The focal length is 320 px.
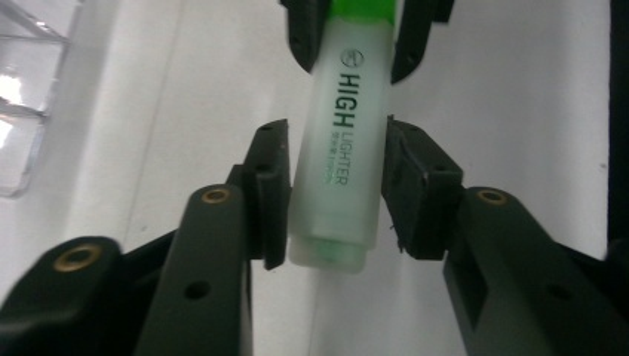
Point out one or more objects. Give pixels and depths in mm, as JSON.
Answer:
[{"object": "highlighter", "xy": [337, 149], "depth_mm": 82}]

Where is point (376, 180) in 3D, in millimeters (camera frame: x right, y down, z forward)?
(16, 1, 82)

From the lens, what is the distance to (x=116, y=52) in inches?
6.54

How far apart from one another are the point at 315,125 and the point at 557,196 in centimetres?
10.9

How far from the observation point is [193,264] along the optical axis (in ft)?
0.168

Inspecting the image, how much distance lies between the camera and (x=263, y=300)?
13.5cm

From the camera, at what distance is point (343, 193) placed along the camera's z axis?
7.9cm

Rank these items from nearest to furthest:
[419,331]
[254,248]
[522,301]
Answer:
1. [522,301]
2. [254,248]
3. [419,331]

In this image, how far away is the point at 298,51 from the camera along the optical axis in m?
0.104

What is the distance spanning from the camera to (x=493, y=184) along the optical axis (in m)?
0.132

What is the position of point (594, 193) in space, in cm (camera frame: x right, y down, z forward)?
(11.2, 0.6, 12.7)

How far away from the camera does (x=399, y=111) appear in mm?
143

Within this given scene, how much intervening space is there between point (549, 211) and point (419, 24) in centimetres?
9.4

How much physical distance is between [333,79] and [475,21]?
10.1 cm

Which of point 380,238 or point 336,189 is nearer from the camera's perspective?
point 336,189

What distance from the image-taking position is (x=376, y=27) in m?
0.094

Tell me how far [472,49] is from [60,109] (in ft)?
0.671

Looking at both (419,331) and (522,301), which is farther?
(419,331)
